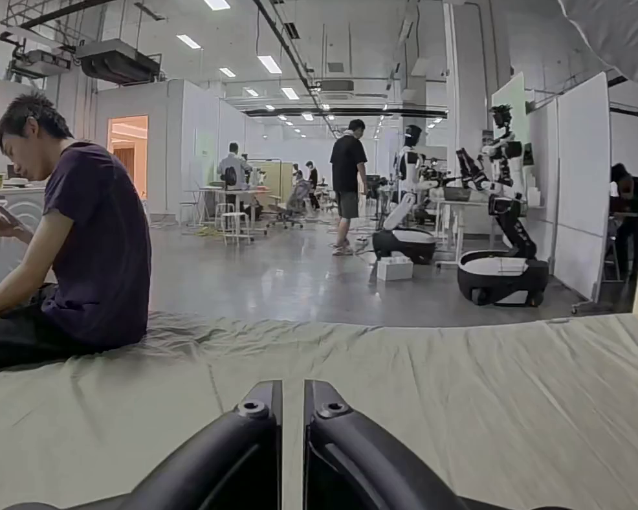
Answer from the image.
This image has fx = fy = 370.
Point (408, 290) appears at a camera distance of 313.1 cm.
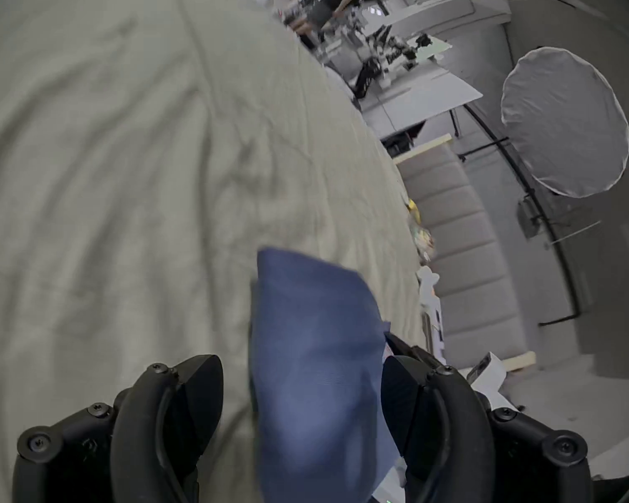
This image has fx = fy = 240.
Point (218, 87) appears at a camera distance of 17.8 cm.
